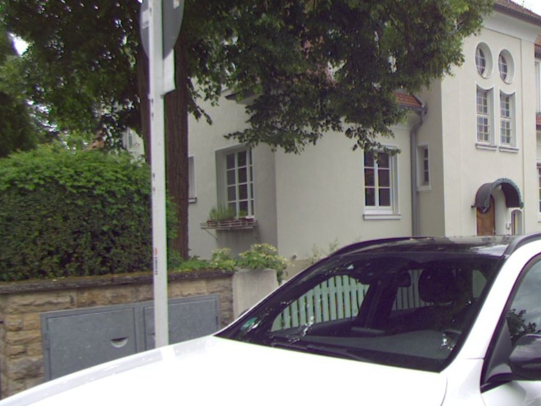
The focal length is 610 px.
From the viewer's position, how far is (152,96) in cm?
383

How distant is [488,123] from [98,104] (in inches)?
399

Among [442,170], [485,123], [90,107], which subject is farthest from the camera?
[485,123]

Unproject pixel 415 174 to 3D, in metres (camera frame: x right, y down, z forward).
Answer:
(3.87, -0.72, 15.79)

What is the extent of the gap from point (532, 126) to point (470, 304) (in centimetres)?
1473

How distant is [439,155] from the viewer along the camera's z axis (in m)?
15.2

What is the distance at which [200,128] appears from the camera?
53.8 ft

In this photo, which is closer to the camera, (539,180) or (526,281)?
(526,281)

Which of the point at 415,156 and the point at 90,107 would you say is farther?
the point at 415,156

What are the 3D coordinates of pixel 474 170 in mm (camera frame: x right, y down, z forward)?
(5448, -838, 15792)

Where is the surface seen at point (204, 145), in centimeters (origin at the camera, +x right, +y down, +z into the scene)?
(-166, -140, 1624)

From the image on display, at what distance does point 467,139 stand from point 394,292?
1291 cm

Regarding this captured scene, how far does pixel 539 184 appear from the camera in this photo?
56.9 ft

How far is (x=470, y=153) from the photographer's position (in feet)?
51.6

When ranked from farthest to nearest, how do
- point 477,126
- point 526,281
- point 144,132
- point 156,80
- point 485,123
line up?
point 477,126 > point 485,123 > point 144,132 > point 156,80 > point 526,281

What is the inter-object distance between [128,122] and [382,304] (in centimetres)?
867

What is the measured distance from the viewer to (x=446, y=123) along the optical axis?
1521cm

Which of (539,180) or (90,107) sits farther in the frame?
(539,180)

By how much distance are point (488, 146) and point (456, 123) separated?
4.62 ft

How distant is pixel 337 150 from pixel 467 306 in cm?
1037

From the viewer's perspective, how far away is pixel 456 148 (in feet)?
50.4

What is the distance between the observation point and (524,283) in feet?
7.66

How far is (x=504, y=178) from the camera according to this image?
51.6ft
